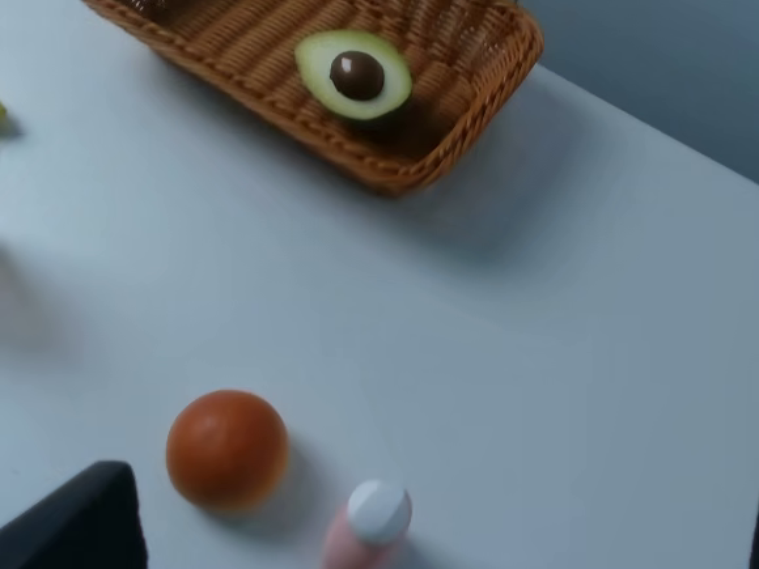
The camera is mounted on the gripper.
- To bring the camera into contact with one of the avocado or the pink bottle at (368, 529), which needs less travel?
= the pink bottle
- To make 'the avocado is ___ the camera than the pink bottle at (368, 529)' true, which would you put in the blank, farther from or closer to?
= farther from
